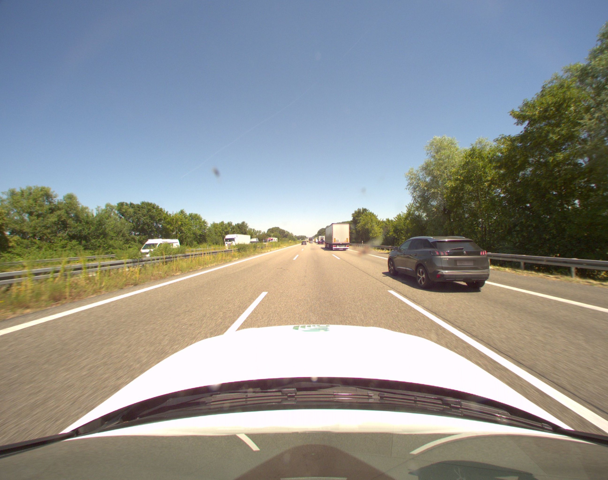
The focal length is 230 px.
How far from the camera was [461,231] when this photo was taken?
1871 cm

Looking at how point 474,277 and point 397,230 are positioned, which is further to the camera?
point 397,230

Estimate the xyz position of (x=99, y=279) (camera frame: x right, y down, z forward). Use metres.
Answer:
(-7.59, 1.45, 8.28)

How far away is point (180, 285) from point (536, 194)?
1789 cm

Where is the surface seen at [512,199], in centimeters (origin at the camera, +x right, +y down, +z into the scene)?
(1313, -247, 1460)

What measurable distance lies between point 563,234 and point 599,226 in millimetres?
1188

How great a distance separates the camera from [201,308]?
17.1 feet

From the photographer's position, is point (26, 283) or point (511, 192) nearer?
point (26, 283)

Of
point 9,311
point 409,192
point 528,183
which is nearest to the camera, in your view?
point 9,311

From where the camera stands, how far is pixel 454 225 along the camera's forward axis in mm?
19118

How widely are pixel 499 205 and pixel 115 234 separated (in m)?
48.6

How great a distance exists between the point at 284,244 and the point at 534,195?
54.3m

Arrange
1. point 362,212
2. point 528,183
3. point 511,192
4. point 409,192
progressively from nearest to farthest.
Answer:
point 528,183 < point 511,192 < point 409,192 < point 362,212

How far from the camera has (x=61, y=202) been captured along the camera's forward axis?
29364 millimetres

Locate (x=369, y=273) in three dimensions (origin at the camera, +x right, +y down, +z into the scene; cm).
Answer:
(279, 154, 1029)

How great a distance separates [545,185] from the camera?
12.1 meters

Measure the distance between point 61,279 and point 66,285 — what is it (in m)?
0.66

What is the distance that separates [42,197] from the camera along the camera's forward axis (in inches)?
1077

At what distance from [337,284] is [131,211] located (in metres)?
45.3

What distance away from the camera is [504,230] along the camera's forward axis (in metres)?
15.4

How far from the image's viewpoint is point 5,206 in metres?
25.0

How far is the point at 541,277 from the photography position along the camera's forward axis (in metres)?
8.81

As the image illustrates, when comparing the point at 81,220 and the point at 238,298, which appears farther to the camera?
the point at 81,220
